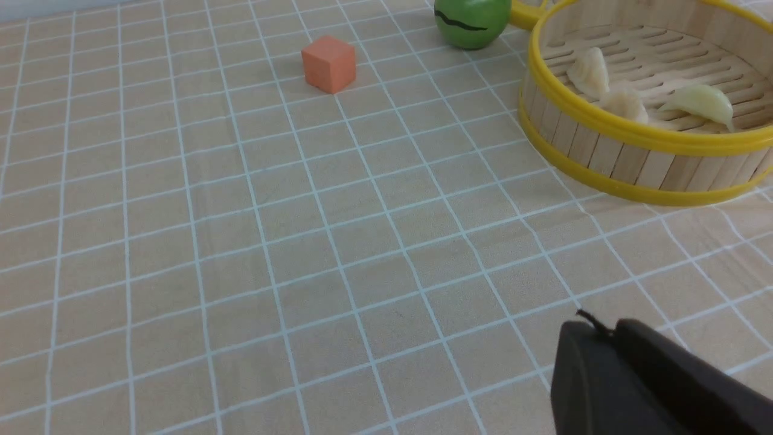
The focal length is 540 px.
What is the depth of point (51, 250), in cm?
39.3
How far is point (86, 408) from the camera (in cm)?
31.7
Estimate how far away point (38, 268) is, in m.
0.38
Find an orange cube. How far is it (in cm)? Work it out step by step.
Pixel: (328, 53)
Endpoints: (325, 36), (334, 92)
Size in pixels = √((334 − 325)² + (92 − 36)²) = 57 px
Real size ≈ 5.3 cm
Depth = focal length × real size ÷ size in pixels = 540 × 5.3 ÷ 57 = 50.2 cm
